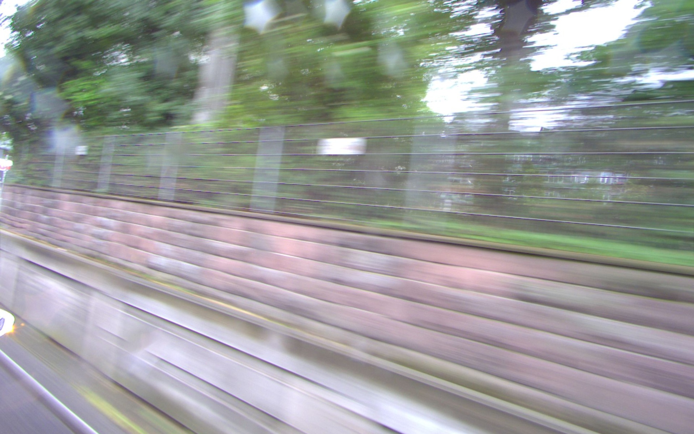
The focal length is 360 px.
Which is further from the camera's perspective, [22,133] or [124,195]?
[22,133]

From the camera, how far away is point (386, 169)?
4.81m

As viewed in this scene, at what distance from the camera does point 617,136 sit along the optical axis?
126 inches

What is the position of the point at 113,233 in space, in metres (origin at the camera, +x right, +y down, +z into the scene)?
(-4.89, 0.14, 7.42)

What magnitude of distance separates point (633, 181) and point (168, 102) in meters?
8.11

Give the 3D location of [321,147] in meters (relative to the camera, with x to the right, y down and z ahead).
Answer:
(-0.36, -1.04, 4.81)

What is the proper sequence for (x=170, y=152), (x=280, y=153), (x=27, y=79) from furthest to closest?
(x=27, y=79) → (x=170, y=152) → (x=280, y=153)

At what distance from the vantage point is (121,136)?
25.4ft

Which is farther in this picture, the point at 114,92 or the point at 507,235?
the point at 114,92

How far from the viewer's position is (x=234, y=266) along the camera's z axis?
5.34 metres

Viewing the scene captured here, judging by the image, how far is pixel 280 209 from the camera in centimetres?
529

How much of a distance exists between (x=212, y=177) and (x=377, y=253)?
3.46 metres

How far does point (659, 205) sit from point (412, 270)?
7.18 ft

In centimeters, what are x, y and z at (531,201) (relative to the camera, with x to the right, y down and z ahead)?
(194, -26, 380)

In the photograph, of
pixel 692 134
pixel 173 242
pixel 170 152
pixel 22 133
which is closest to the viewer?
pixel 692 134

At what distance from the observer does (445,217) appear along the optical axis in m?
3.99

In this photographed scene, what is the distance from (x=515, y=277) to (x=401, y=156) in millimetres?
2320

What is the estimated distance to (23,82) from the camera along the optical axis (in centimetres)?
904

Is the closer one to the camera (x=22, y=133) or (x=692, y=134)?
(x=692, y=134)

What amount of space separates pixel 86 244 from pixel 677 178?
1002 cm

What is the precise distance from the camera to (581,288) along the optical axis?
3.03m

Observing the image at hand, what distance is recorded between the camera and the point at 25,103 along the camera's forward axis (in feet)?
29.8

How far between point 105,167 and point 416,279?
7.58 meters
